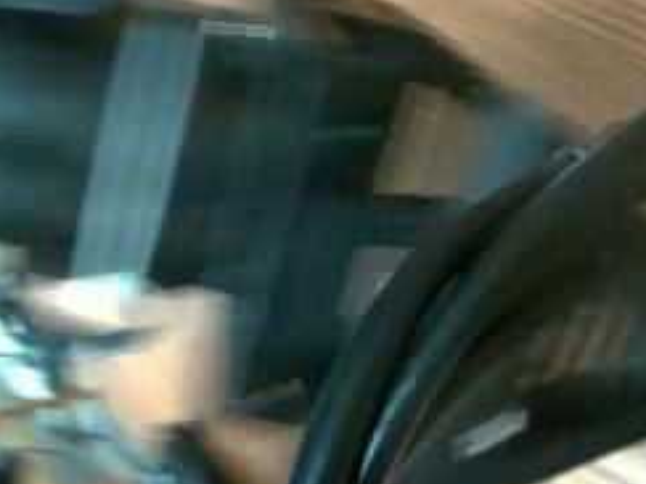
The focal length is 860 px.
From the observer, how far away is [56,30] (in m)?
0.147

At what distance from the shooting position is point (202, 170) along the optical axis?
6.08 inches

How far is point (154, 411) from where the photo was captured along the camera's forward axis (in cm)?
58.0

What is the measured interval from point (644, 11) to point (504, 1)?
0.068 m

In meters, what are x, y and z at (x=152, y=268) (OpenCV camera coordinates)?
(-0.031, 0.005, 0.157)

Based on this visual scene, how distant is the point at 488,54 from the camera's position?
389 mm

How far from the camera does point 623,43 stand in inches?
13.49

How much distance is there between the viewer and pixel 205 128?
6.03 inches

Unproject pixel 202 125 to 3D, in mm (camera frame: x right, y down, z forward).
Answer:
(-21, -20, 153)

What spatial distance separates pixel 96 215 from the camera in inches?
6.02

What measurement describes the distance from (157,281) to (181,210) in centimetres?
1.4

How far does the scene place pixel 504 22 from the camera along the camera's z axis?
38.4 cm

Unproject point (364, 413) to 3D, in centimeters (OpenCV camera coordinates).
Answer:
(0.4, 1.8, 8.7)

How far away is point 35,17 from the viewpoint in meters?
0.147
